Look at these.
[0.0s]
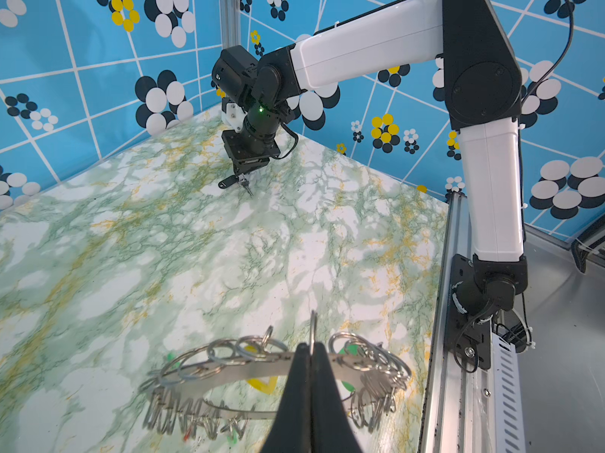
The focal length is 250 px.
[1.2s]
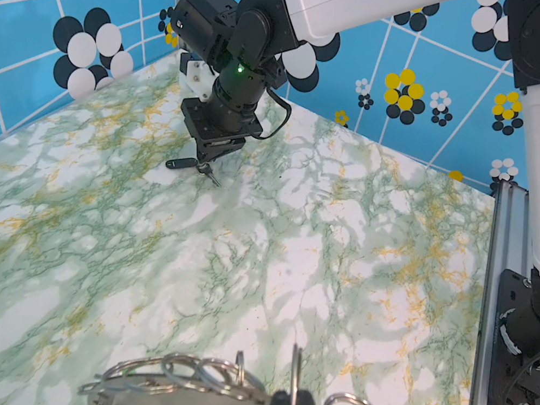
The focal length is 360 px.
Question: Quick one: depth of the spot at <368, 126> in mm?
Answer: 753 mm.

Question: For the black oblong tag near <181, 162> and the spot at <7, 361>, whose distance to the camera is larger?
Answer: The black oblong tag near <181, 162> is the farther one.

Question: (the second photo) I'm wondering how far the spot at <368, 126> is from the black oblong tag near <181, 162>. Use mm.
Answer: 402 mm

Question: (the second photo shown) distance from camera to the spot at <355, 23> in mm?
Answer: Estimated at 310 mm.

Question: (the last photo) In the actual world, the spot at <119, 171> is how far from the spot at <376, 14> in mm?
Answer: The distance is about 409 mm.

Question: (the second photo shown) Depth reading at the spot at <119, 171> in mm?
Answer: Its depth is about 546 mm.

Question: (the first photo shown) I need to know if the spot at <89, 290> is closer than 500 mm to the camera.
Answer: Yes.

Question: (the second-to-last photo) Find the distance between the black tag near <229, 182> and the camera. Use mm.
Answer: Looks like 549 mm.

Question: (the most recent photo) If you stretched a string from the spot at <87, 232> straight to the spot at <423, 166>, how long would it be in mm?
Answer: About 560 mm.

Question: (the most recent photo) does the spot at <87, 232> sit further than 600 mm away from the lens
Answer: No.

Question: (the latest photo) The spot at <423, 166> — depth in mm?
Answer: Somewhere near 661 mm.

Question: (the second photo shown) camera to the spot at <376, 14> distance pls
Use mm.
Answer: Roughly 296 mm from the viewpoint.

